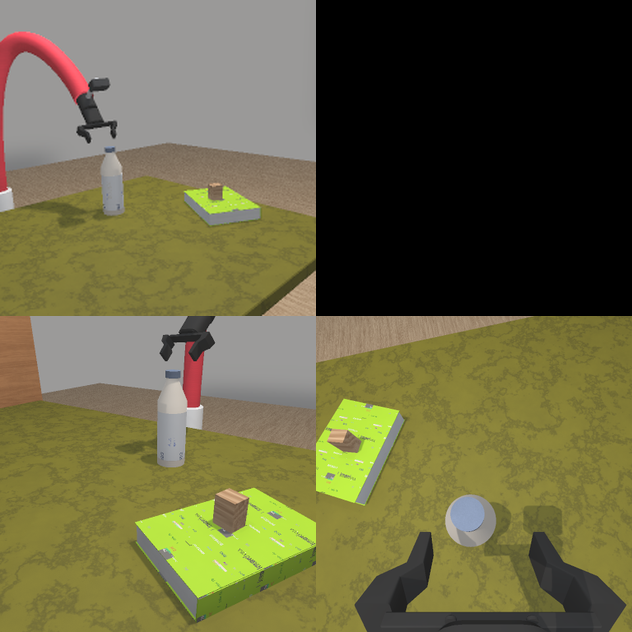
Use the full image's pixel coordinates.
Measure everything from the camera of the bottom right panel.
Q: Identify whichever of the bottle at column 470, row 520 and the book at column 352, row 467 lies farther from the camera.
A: The book.
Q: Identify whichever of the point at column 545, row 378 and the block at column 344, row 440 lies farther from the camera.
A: The point at column 545, row 378.
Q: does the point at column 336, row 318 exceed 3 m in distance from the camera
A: No.
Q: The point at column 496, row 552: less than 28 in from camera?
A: Yes.
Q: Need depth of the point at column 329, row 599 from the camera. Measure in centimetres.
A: 30.4 cm.
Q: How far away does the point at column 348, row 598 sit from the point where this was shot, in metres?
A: 0.304 m.
